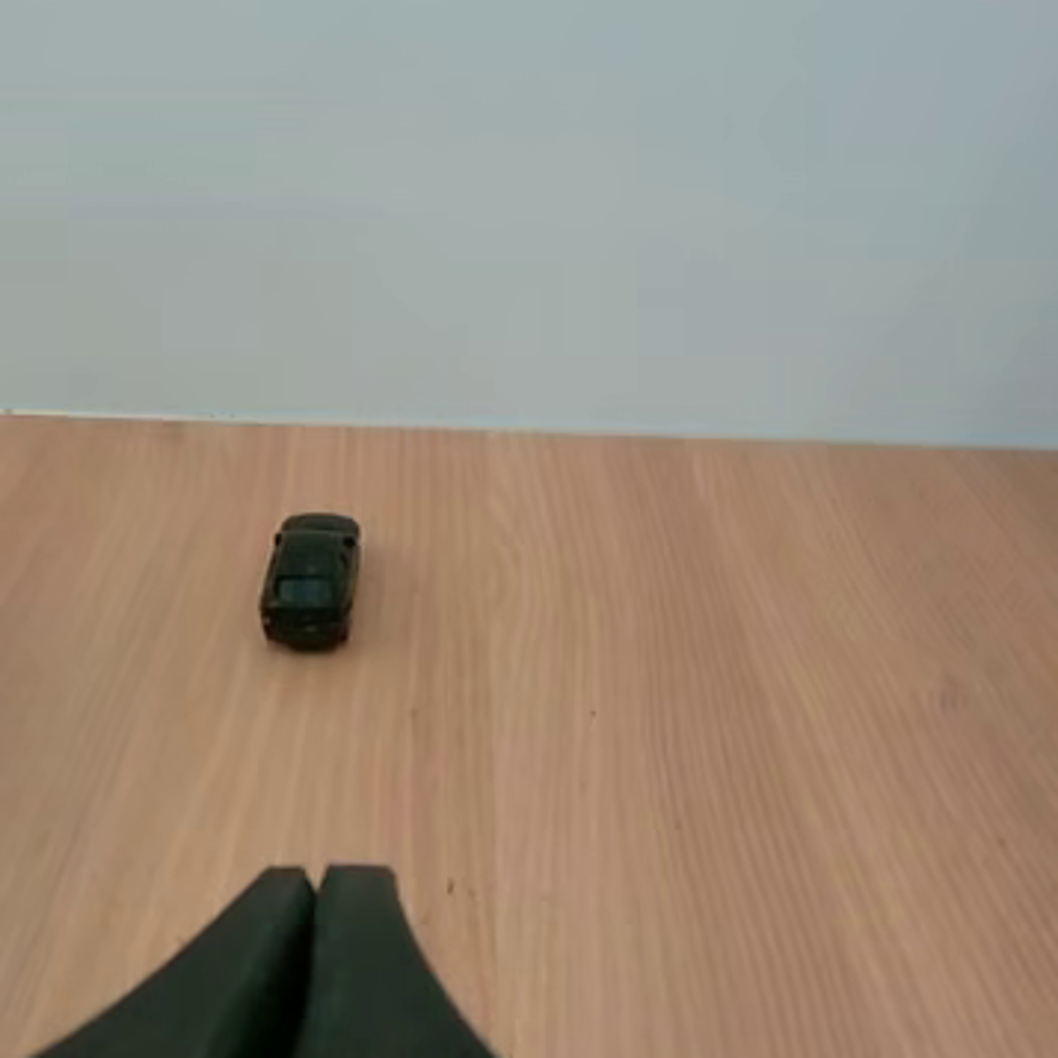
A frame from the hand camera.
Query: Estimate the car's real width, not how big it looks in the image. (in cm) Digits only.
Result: 2.9
